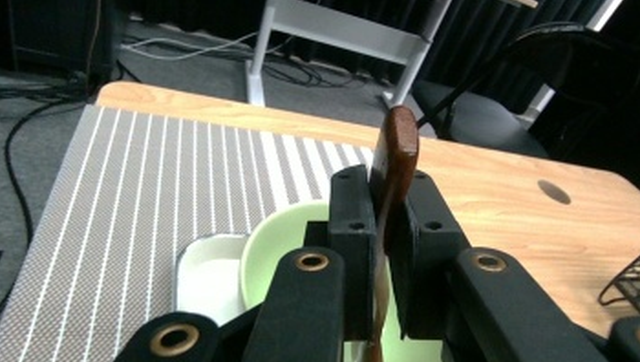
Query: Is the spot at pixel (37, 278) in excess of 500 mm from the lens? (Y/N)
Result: N
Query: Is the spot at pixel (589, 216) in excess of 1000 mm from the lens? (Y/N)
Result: N
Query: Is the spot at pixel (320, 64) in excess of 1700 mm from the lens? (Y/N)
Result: Y
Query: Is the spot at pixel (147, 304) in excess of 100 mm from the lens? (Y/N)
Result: Y
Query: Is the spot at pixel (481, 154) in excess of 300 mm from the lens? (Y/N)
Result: Y
